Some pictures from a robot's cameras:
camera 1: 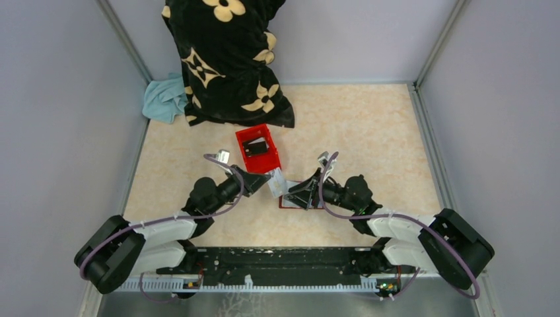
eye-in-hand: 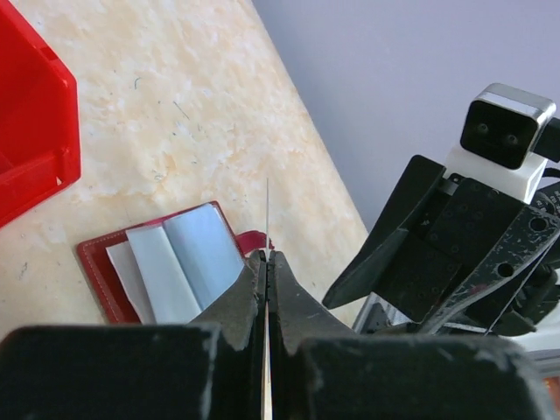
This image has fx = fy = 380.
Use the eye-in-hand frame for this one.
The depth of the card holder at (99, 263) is 24.9 cm.
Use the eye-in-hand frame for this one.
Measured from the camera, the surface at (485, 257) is 21.6 cm away.
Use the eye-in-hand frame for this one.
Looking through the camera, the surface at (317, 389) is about 3.2 cm away.
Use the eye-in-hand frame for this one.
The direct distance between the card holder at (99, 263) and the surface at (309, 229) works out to 32.8 cm.
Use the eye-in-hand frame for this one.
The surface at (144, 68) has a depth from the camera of 37.7 cm.
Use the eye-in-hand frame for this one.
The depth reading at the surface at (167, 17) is 45.0 cm.
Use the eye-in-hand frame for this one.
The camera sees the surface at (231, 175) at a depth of 42.7 cm.
